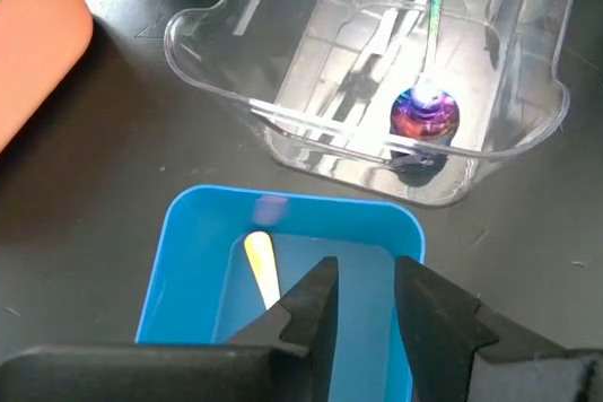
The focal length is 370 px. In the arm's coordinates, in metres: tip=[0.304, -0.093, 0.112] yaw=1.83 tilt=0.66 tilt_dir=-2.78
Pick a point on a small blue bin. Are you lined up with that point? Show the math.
Small blue bin: pixel (356, 296)
Where the gripper would land if lowered straight down: (364, 297)
Error right in the image ~ -0.005 m
Error up in the image ~ 0.000 m
Image right, in the arm's axes = (cos(yaw), sin(yaw)) = (cos(1.83), sin(1.83)) = (-0.256, 0.967)
Image up, in the arm's axes = (-sin(yaw), cos(yaw)) = (-0.967, -0.256)
Move = error right * image right + error up * image up = -0.005 * (-0.256, 0.967) + 0.000 * (-0.967, -0.256) = (0.001, -0.005) m
Goal = tip + move = (0.304, -0.093) + (0.001, -0.005) = (0.305, -0.098) m
Length of the move = sqrt(0.001**2 + (-0.005)**2) = 0.005 m
Lined up (within 0.02 m)? 0.005 < 0.02, so yes
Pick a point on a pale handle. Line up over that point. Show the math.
Pale handle: pixel (262, 265)
Where the gripper would land if lowered straight down: (364, 297)
Error right in the image ~ -0.065 m
Error up in the image ~ 0.020 m
Image right, in the arm's axes = (cos(yaw), sin(yaw)) = (cos(1.83), sin(1.83)) = (-0.256, 0.967)
Image up, in the arm's axes = (-sin(yaw), cos(yaw)) = (-0.967, -0.256)
Move = error right * image right + error up * image up = -0.065 * (-0.256, 0.967) + 0.020 * (-0.967, -0.256) = (-0.003, -0.068) m
Goal = tip + move = (0.304, -0.093) + (-0.003, -0.068) = (0.301, -0.161) m
Length of the move = sqrt((-0.003)**2 + (-0.068)**2) = 0.068 m
Lined up already (within 0.02 m)? 0.068 >= 0.02, so no
